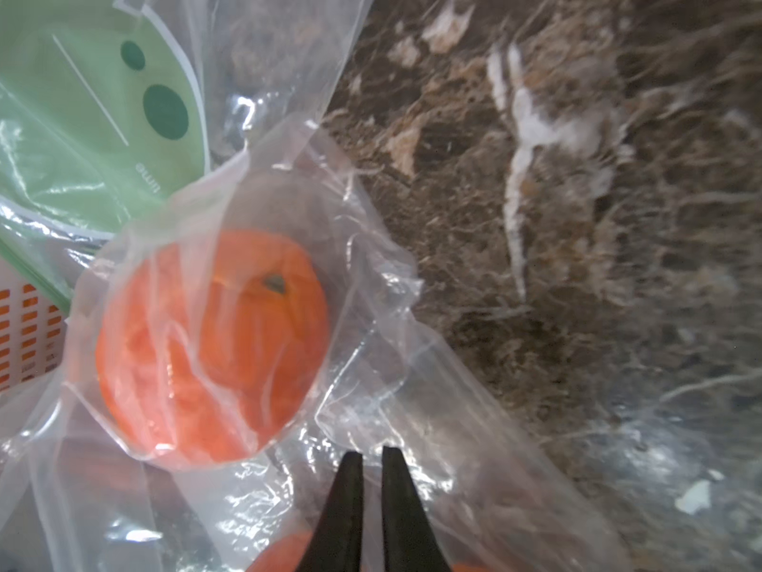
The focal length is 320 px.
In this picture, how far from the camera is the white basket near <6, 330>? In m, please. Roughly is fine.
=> 0.19 m or so.
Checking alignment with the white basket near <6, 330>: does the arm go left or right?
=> I'd say left.
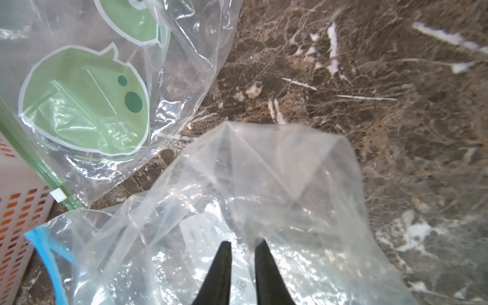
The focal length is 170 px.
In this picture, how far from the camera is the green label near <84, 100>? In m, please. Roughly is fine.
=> 0.14 m or so.
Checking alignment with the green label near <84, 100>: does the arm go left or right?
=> I'd say left.
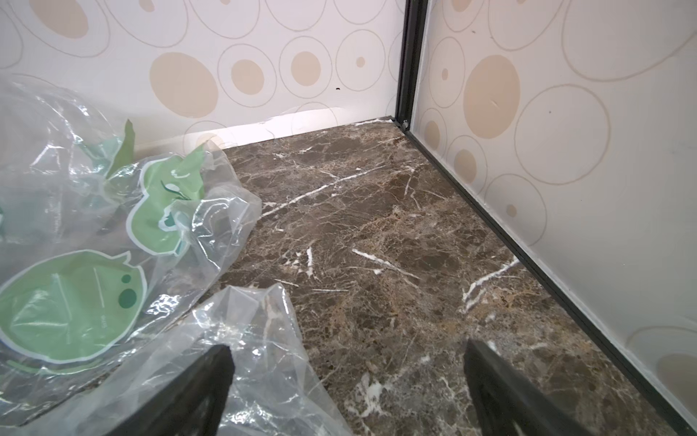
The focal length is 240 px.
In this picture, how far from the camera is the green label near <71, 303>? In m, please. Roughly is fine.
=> 0.21 m or so.
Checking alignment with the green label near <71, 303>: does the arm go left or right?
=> I'd say left.
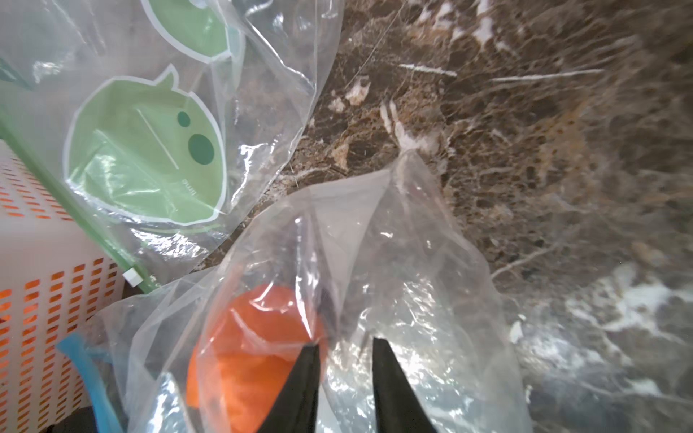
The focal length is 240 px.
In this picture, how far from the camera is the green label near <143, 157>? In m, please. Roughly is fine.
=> 0.16 m or so.
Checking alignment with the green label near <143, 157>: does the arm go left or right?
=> I'd say left.
